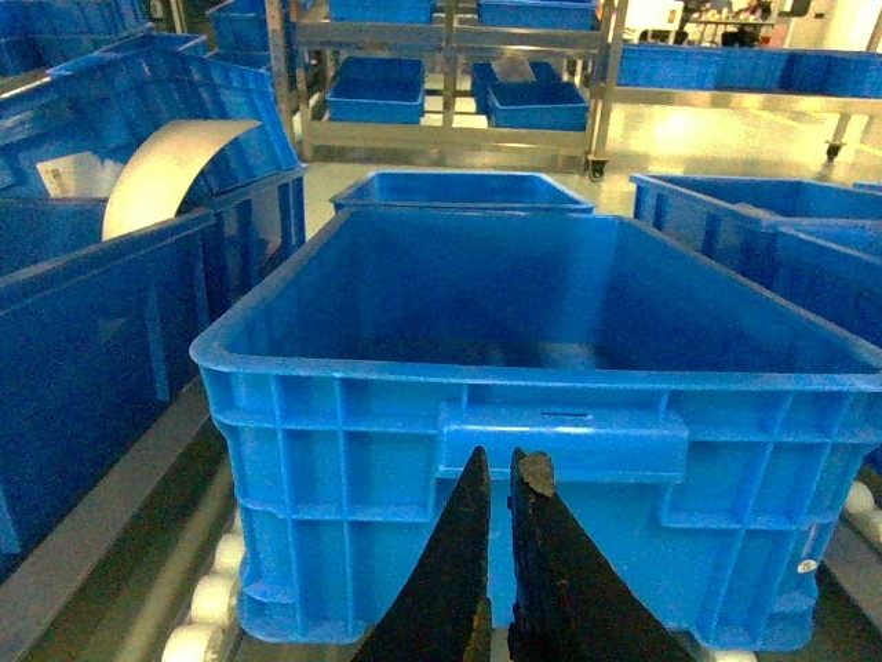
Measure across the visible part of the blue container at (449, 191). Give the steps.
Physical size: about 31.6 cm
Endpoints: (343, 191), (571, 192)
Size in the image = sqrt((571 - 343)^2 + (192 - 191)^2) = 228 px
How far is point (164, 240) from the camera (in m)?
0.485
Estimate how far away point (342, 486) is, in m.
0.248
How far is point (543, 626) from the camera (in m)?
0.070
